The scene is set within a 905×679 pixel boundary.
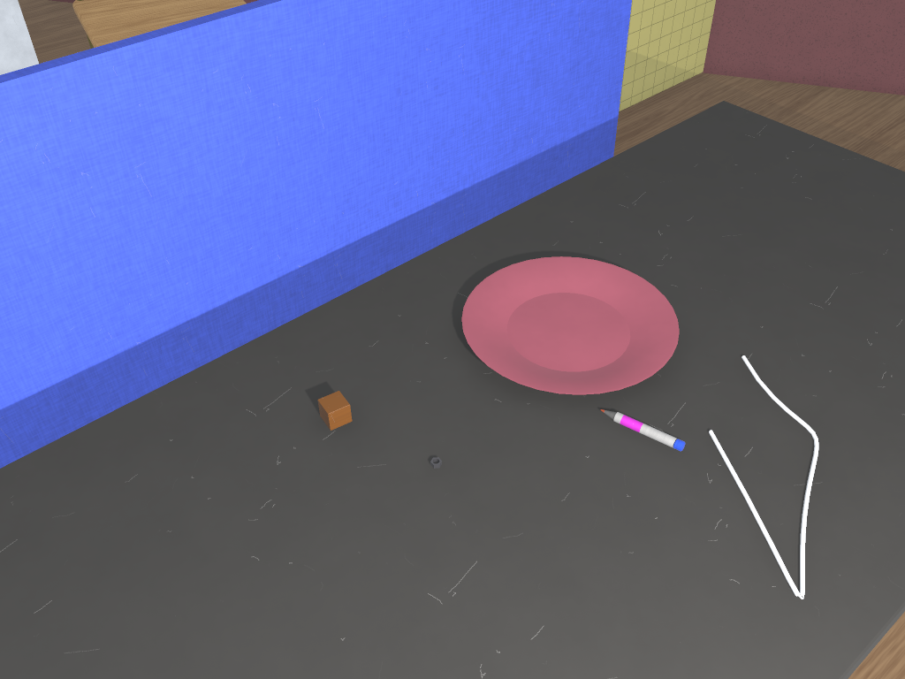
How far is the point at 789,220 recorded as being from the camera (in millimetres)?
1170

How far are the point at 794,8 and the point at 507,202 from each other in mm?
1951

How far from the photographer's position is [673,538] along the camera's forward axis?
0.79m

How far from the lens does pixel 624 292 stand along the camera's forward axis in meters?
1.04

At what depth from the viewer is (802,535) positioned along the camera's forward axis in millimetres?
782

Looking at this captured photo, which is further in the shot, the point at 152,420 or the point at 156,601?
the point at 152,420

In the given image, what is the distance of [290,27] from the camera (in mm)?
1087

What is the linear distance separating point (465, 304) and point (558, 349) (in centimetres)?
12.1

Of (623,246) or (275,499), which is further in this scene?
(623,246)

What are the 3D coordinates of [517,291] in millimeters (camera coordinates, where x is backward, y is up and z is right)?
(-1047, 57, 77)

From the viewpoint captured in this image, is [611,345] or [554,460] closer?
[554,460]

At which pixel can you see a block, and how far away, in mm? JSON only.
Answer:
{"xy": [335, 410], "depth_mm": 879}

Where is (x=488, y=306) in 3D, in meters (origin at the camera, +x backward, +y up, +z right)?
(-1.020, 0.038, 0.042)

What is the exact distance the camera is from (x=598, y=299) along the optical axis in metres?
1.04

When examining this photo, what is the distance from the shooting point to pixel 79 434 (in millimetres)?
893

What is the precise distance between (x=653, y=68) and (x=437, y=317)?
7.332ft

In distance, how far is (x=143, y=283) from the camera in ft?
3.70

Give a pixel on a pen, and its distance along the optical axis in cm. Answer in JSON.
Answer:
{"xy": [646, 430], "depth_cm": 87.4}

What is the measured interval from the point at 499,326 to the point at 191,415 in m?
0.35
